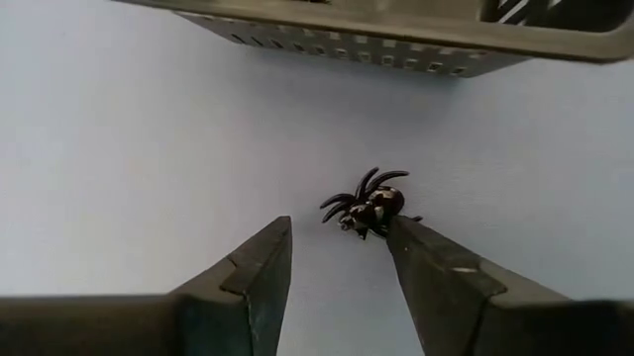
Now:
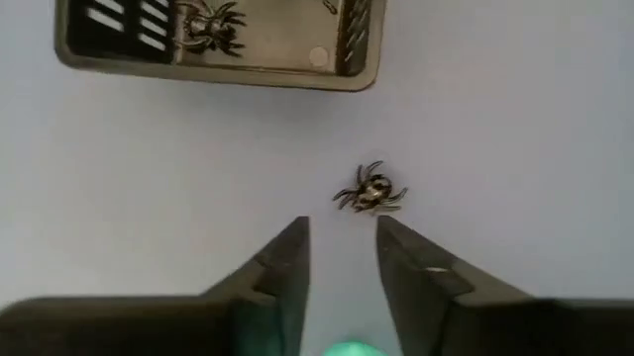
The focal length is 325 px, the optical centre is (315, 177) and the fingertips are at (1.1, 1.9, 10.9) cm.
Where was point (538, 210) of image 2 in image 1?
out of view
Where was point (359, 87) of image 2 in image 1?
[612, 55]
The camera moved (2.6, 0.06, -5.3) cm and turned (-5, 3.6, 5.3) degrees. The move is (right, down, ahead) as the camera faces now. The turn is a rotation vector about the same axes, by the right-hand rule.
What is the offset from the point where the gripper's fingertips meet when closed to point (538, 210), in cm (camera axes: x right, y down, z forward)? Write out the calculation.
In image 1: out of view, so can't triangulate
Depth by eye ≈ 15.2 cm
Right of the camera ≈ 10.6 cm
Down from the camera ≈ 1.5 cm
From the fingertips = (right, down, depth) - fingertips = (10.6, 1.5, 15.2) - (1.1, 1.9, 10.9) = (9.5, -0.4, 4.3) cm
Between the fingers? no
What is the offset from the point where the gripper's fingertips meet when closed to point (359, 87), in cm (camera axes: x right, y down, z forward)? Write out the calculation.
In image 1: (612, 55)
Lens distortion: small
Without the rotation = (612, 55) rotated by (5, -3.6, -5.3) degrees = (574, 3)
Shift in x = 574 - 359 = 215 px
Pixels from centre = 574 - 315 = 259 px
Depth = (focal length * move right - pixels from centre * move ahead) / shift = (325 * 2.6 - 259 * (-5.3)) / 215 = (845 - (-1372.7)) / 215 = 2217.7 / 215 = 10.3 cm
Right of the camera = (x - centre x) * depth / focal length = (359 - 315) * 10.3 / 325 = 1.4 cm
Down from the camera = (y - centre y) * depth / focal length = (87 - 177) * 10.3 / 325 = -2.9 cm
From the fingertips = (right, down, depth) - fingertips = (1.4, -2.9, 10.3) - (1.1, 1.9, 10.9) = (0.3, -4.8, -0.6) cm
Between the fingers? no
